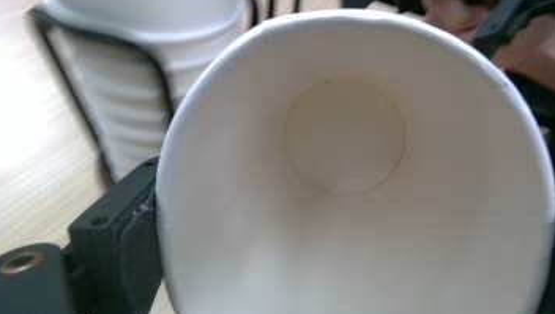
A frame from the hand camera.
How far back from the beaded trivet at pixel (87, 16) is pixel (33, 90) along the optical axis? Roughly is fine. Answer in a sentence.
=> I can't tell, because I don't see any beaded trivet.
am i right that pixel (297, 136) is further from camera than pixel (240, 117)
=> Yes.
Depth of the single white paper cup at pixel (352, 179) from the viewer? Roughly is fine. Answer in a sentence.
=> Its depth is about 5 inches.
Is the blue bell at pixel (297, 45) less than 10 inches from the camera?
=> I'd need a view that shows the blue bell, and this one doesn't.
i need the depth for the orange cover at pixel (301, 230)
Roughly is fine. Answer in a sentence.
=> I can't tell, because I don't see any orange cover.
